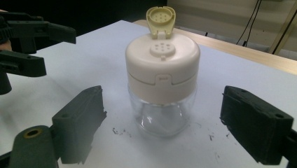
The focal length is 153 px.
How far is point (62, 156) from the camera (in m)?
0.07
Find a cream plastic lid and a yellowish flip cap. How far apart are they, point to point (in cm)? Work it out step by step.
Cream plastic lid: at (162, 66), depth ~ 13.3 cm
Yellowish flip cap: at (161, 17), depth ~ 17.6 cm
Offset across the image ~ 6.1 cm
Depth offset = 17.6 - 13.3 = 4.3 cm
Straight-line distance = sqrt(offset across the image**2 + depth offset**2) = sqrt(6.1**2 + 4.3**2) = 7.5 cm
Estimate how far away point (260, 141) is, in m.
0.07
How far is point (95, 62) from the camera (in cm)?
35.5
